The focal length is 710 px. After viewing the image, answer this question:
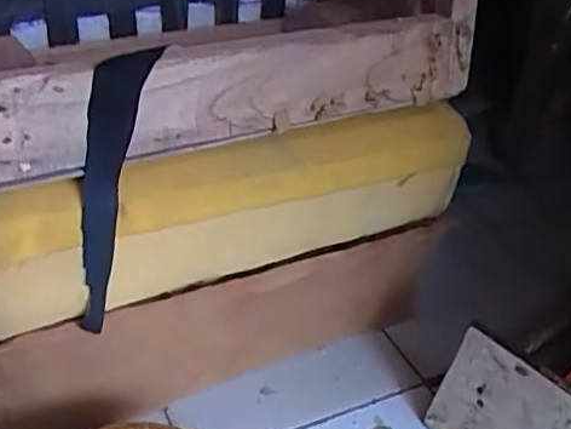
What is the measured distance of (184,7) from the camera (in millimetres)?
786

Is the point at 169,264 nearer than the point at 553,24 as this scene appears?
Yes

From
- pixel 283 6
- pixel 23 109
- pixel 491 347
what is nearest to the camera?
pixel 23 109

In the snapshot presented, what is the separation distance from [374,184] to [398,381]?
256 millimetres

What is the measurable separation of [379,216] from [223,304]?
0.631 ft

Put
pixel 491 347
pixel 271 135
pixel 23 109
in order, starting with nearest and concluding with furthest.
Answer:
pixel 23 109, pixel 271 135, pixel 491 347

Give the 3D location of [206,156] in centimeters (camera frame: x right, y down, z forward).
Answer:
(-6.8, -4.9, 61.1)

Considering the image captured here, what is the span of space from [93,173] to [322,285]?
0.293 meters

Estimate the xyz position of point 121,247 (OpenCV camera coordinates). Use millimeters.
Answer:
(-141, 29, 613)

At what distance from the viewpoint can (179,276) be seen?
2.145 feet

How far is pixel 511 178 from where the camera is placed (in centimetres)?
114.0

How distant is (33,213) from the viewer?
1.820 ft

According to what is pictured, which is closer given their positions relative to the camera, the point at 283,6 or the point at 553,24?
the point at 283,6

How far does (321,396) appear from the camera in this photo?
2.638 feet

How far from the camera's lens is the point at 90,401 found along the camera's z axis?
676mm

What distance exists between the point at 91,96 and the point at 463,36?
371 mm

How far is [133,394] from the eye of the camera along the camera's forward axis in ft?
2.239

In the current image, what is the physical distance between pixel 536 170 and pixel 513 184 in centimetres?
17.5

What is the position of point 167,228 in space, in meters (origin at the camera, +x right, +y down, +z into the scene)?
(-0.103, 0.012, 0.621)

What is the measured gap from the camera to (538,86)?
1.239 metres

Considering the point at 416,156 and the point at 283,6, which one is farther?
the point at 283,6

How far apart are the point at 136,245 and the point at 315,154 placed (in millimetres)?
185

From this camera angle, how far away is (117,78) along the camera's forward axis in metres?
0.542
